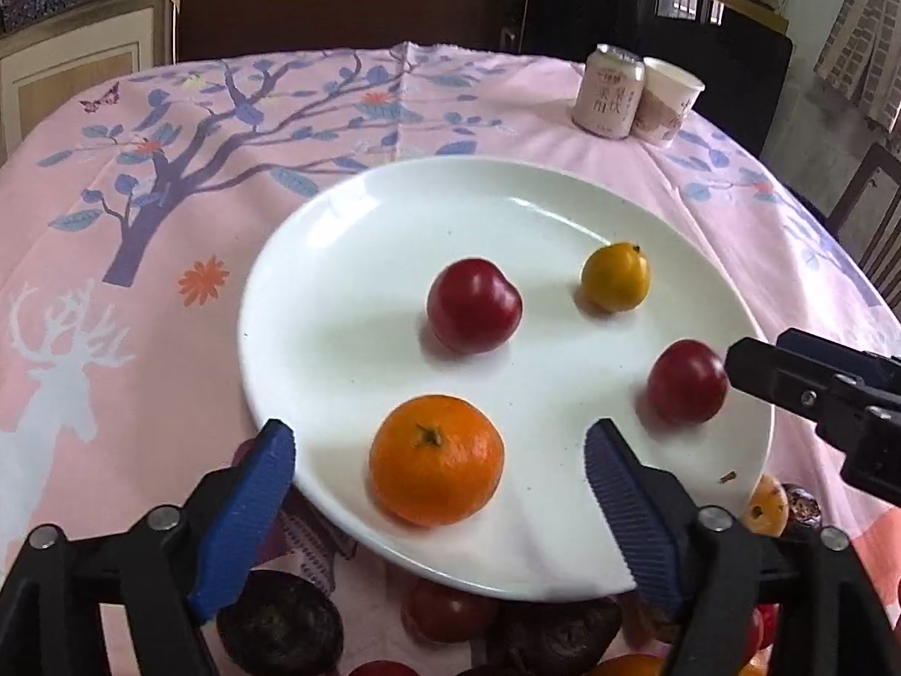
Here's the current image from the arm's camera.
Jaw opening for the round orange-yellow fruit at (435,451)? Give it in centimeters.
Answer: Roughly 4.2 cm
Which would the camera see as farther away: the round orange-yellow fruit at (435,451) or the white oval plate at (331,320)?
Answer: The white oval plate
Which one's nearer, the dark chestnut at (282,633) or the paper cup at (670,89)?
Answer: The dark chestnut
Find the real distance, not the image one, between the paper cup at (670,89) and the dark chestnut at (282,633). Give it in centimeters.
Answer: Roughly 51.6 cm
